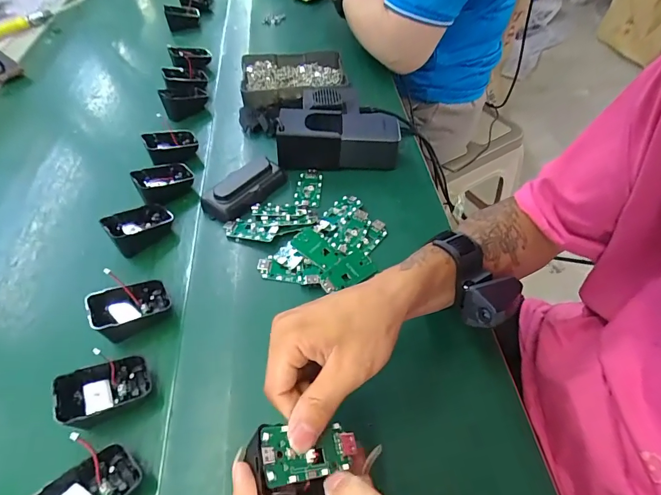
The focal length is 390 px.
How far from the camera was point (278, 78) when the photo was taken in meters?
0.64

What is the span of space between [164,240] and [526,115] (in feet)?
5.72

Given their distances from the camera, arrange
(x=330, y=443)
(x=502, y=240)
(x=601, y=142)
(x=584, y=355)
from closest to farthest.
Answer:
(x=330, y=443) < (x=601, y=142) < (x=502, y=240) < (x=584, y=355)

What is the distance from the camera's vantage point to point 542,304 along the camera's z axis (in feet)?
1.71

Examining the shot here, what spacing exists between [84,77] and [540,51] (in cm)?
226.6

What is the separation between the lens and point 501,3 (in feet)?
2.20

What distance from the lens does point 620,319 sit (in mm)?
378

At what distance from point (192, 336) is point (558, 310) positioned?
0.44 m

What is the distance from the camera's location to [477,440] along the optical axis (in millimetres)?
327

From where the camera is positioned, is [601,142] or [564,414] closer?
[601,142]

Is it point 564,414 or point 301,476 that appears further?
point 564,414

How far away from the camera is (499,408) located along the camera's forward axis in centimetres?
33.5

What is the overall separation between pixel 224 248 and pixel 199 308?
80 millimetres

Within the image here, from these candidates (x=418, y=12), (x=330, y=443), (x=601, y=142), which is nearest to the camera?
(x=330, y=443)

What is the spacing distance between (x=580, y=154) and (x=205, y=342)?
14.62 inches

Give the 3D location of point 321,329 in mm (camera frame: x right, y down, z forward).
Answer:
(-6, 52, 250)

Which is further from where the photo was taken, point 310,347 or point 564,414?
point 564,414

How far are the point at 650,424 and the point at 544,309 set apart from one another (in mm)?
192

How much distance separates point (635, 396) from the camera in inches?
13.77

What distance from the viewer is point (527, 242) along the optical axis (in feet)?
1.20

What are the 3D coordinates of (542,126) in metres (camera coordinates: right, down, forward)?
(0.951, -0.545, 1.753)

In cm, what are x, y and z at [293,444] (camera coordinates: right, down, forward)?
(-2.3, 12.0, 23.6)

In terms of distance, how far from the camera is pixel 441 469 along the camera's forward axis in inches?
12.59
